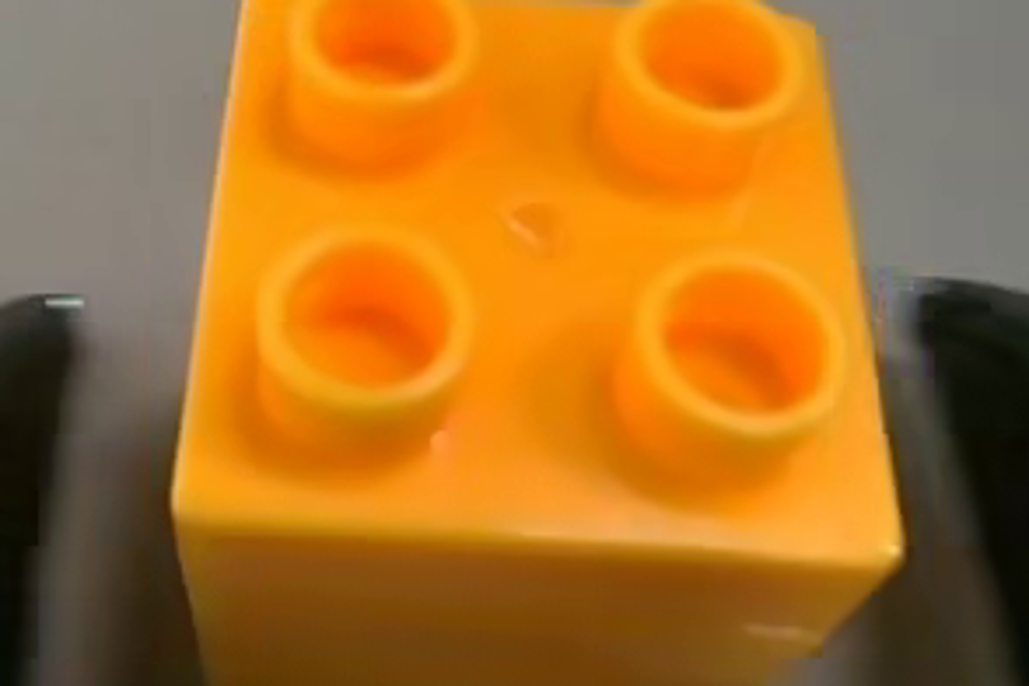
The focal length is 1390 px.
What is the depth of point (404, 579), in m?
0.07
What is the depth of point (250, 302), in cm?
7.2
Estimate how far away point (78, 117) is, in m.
0.12
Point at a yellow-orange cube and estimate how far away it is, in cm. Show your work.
Pixel: (533, 477)
Opposite edges: (195, 347), (876, 383)
Size in the image = √((876 - 195)² + (383 - 347)²) = 682 px
Physical size ≈ 3.5 cm
Distance = focal length · physical size / size in the image = 1390 · 3.5 / 682 = 7.1 cm
